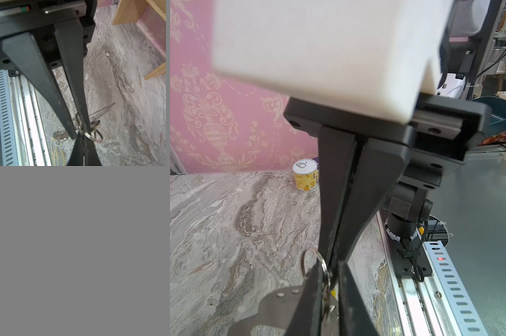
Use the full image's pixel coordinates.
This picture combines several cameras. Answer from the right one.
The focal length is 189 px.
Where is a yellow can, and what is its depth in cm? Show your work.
Pixel: (306, 175)
Edge pixels: (304, 159), (307, 191)
Apparent size = √((307 - 304)² + (191 - 159)²) = 32 px
True size ≈ 9.5 cm
Distance = focal length × true size / apparent size = 189 × 9.5 / 32 = 56.1 cm
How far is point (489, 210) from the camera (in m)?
0.477
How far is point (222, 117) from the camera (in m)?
0.638
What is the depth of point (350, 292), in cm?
7.3
